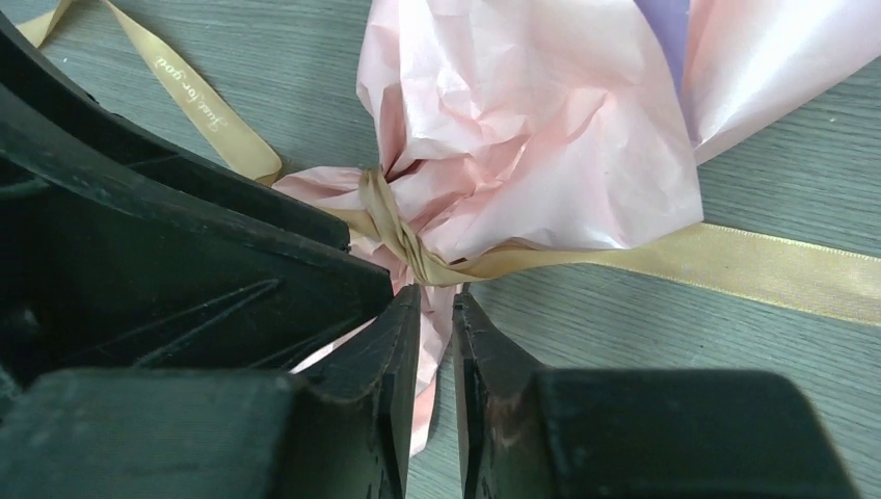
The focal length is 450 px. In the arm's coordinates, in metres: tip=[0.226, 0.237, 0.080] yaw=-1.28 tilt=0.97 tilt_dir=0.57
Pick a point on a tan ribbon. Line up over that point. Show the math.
Tan ribbon: pixel (237, 142)
Where the gripper would land: (489, 291)
Offset right in the image ≈ -0.151 m
Offset up in the image ≈ 0.083 m
Image right, in the arm's axes = (cos(yaw), sin(yaw)) = (cos(-1.28), sin(-1.28)) = (0.287, -0.958)
Image up, in the arm's axes = (-sin(yaw), cos(yaw)) = (0.958, 0.287)
Move = offset right × image right + offset up × image up = -0.151 × (0.287, -0.958) + 0.083 × (0.958, 0.287) = (0.036, 0.168) m
Target = tip + move = (0.226, 0.237) + (0.036, 0.168) = (0.262, 0.405) m
Distance to move = √(0.036² + 0.168²) = 0.172 m
Lined up to begin with (within 0.02 m)? 0.172 ≥ 0.02, so no
